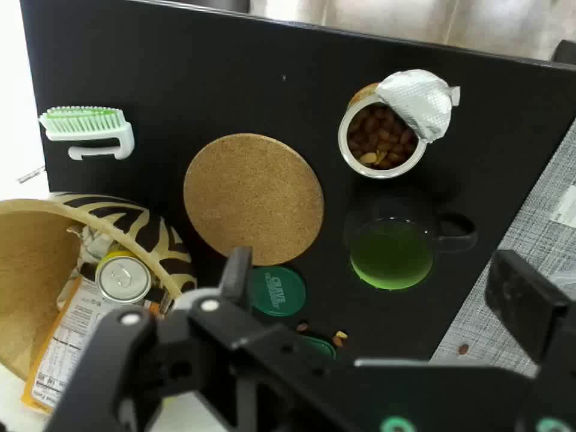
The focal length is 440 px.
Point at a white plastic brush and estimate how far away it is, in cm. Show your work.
Position in the image: (74, 123)
Opposite edges: (45, 133), (132, 133)
Apparent size = 132 - 45 = 87 px
Physical size: about 10.4 cm
Depth = focal length * physical size / apparent size = 440 * 10.4 / 87 = 52.6 cm
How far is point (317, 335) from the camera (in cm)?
64.0
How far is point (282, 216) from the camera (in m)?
0.55
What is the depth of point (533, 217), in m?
0.49
